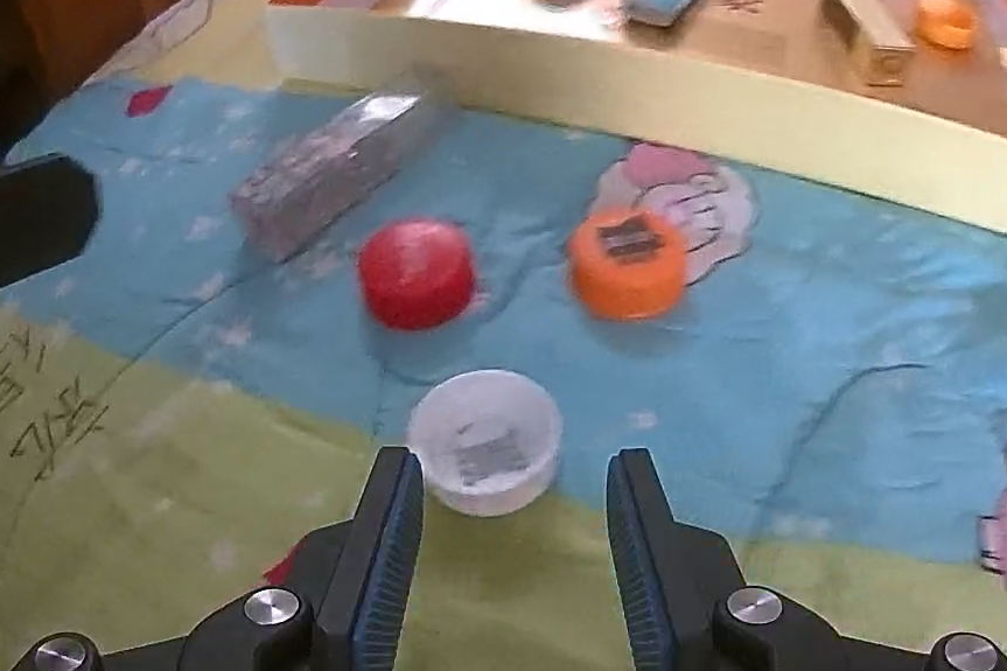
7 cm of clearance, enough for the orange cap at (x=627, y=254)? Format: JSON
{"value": true}
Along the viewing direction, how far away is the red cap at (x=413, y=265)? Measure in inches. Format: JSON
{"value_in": 7.1}
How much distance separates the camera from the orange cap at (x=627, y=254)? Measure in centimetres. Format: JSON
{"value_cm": 17.7}
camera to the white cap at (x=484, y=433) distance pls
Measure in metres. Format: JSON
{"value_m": 0.148}
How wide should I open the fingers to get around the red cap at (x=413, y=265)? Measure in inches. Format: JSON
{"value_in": 1.1}
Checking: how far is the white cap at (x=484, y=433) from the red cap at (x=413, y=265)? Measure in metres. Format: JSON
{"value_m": 0.051}
